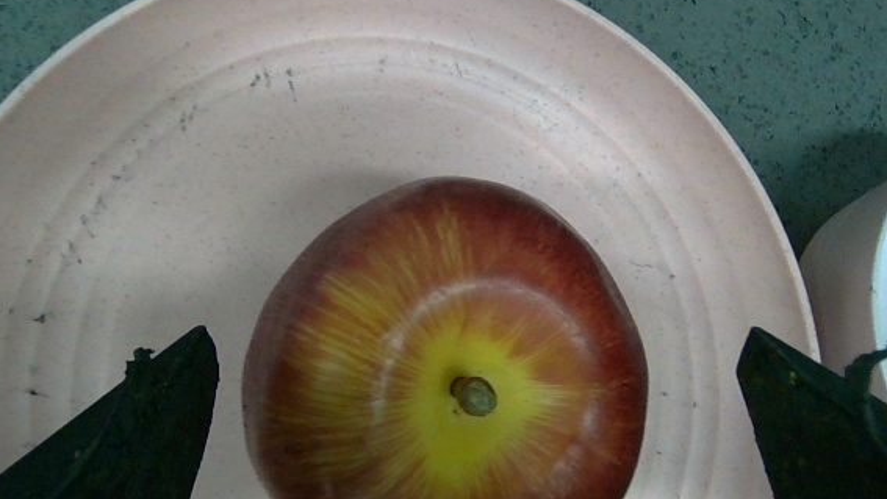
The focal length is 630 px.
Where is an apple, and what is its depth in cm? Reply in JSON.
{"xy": [446, 470], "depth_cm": 10.0}
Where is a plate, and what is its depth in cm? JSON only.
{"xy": [382, 85], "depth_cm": 17.9}
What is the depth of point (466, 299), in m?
0.102
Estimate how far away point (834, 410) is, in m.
0.080
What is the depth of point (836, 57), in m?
0.229
